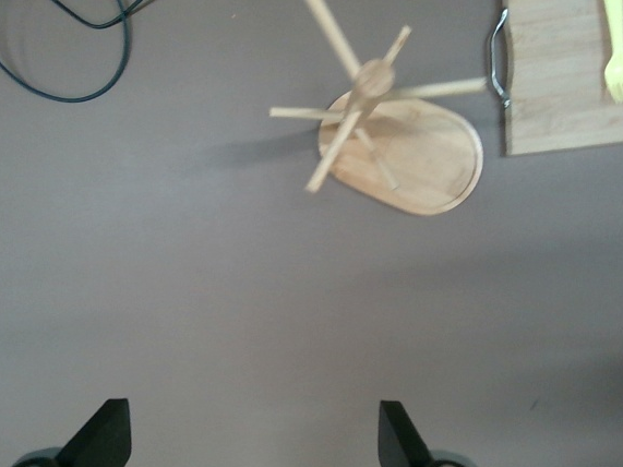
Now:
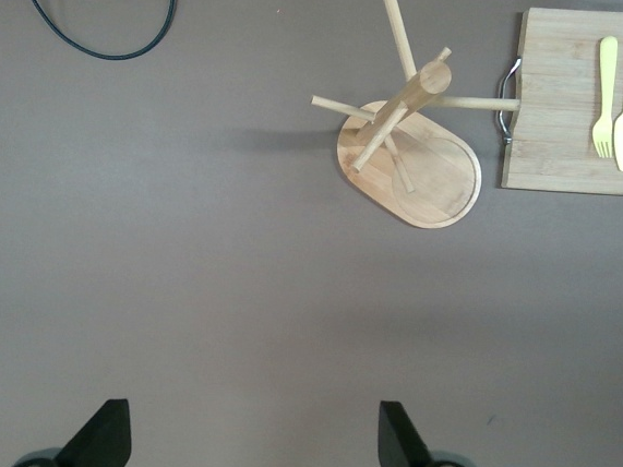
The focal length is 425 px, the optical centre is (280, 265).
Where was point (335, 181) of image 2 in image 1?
[324, 182]
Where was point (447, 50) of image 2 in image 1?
[406, 30]
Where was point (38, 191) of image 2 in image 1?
[37, 243]
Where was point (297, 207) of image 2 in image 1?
[289, 216]
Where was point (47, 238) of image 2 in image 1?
[54, 286]
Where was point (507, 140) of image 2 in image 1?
[506, 103]
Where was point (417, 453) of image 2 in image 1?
on the gripper
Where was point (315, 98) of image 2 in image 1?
[274, 110]
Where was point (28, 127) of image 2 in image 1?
[16, 182]
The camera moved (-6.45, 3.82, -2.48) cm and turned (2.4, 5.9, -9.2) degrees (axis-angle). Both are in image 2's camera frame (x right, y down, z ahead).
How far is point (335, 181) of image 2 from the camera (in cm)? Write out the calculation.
Same point in image 1: (324, 182)
Lens distortion: small
Corrected for the turn = (324, 182) rotated by (-2.4, -5.9, 9.2) degrees = (291, 205)
Shift in x = 291 - 335 = -44 px
Pixels from centre = 291 - 280 = 11 px
Depth = (focal length · move right - pixels from centre · move ahead) / shift = (425 · (-6.45) - 11 · (-2.48)) / (-44) = (-2741.25 - (-27.28)) / (-44) = -2713.97 / (-44) = 61.7 cm
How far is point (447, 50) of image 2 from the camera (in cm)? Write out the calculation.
Same point in image 1: (406, 30)
Lens distortion: small
Corrected for the turn = (406, 30) rotated by (-2.4, -5.9, 9.2) degrees = (390, 77)
Shift in x = 390 - 447 = -57 px
Pixels from centre = 390 - 280 = 110 px
Depth = (focal length · move right - pixels from centre · move ahead) / shift = (425 · (-6.45) - 110 · (-2.48)) / (-57) = (-2741.25 - (-272.8)) / (-57) = -2468.45 / (-57) = 43.3 cm
